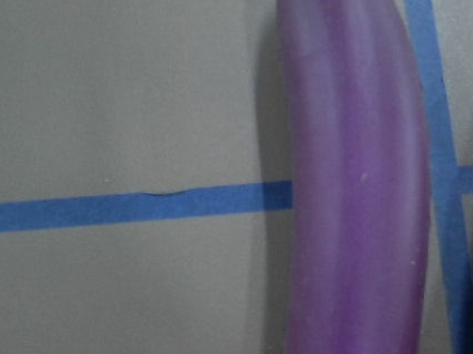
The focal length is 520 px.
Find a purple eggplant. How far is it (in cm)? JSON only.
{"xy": [359, 252], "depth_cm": 14.4}
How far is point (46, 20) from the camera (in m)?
0.184
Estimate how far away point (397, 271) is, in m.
0.145
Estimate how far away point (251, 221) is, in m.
0.178
